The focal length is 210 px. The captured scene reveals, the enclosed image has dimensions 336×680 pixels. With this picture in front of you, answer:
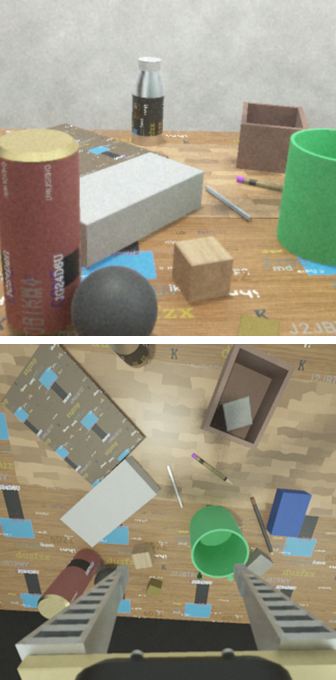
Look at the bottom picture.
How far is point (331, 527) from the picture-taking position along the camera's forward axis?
0.401m

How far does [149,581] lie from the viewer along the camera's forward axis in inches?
18.65

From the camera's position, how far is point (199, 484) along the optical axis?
385mm

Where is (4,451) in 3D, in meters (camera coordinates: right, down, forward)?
(-0.282, -0.103, 0.388)

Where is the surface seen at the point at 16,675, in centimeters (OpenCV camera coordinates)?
(-38.0, 41.4, 56.4)

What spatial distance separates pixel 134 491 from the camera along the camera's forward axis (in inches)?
13.98

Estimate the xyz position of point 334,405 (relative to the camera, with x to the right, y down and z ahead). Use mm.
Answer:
(265, -169, 320)

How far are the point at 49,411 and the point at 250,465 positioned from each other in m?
0.332

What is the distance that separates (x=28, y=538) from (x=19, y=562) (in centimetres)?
6.8

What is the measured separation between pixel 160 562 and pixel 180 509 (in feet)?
0.420

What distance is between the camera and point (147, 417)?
348mm

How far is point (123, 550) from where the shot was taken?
451mm

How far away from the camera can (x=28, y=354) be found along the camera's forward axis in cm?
32.8

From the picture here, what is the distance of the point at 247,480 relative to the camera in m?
0.376

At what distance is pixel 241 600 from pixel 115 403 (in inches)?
18.75

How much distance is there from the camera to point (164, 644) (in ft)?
2.110

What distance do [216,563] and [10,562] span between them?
17.11 inches
